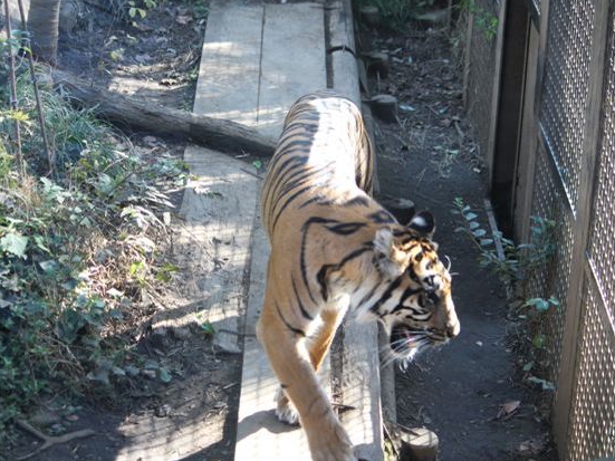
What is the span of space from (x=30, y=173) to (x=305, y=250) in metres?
2.24

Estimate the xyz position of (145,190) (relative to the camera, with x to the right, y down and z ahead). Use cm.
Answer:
(-90, -22, 598)

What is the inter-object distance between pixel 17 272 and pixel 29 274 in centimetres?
7

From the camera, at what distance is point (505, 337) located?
595 centimetres

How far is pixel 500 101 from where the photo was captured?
23.2ft

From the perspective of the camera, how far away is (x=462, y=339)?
5.94m

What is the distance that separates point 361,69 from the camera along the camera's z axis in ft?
28.8

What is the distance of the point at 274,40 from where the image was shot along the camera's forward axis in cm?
863

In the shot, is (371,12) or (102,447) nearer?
(102,447)

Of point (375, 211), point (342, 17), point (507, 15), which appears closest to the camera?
point (375, 211)

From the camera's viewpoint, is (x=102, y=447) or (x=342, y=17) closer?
(x=102, y=447)

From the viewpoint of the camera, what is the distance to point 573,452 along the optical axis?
180 inches

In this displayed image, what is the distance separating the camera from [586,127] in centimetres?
452

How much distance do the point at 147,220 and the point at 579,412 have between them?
2471 mm

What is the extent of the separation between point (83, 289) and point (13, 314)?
15.7 inches

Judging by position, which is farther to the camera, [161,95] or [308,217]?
[161,95]

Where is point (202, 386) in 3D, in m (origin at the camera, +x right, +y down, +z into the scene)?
(-0.48, 0.72, 4.93)

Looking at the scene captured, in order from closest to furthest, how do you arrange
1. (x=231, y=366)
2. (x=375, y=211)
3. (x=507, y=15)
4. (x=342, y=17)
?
(x=375, y=211), (x=231, y=366), (x=507, y=15), (x=342, y=17)

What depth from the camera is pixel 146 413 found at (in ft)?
15.7

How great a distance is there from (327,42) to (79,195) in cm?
367

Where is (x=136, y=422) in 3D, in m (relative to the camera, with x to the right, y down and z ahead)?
(-0.75, 0.84, 4.72)

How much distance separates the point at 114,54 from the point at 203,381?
385 centimetres

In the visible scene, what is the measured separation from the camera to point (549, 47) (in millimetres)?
5601
